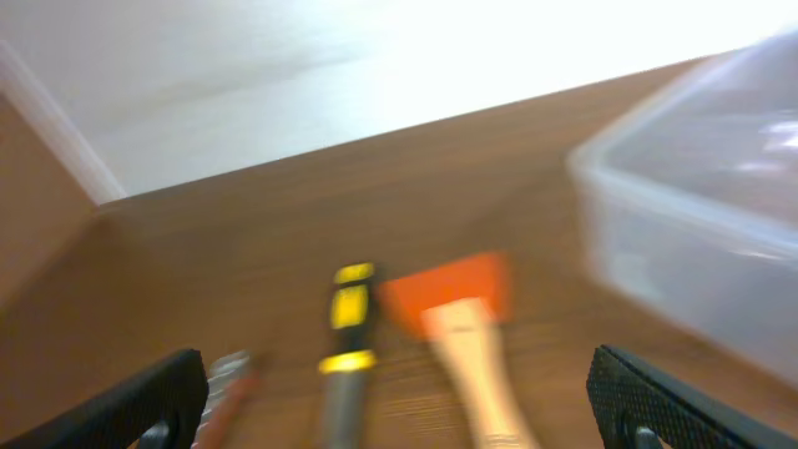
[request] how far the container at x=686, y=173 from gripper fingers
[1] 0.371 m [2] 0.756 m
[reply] [1]
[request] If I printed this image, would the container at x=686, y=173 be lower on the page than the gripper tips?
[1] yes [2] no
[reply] [2]
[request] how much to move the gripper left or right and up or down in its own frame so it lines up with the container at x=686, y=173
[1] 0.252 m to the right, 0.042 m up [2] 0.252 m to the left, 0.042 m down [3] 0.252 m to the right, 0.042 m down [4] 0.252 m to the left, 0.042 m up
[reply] [3]
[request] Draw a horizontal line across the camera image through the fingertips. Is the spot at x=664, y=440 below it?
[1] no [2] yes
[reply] [2]
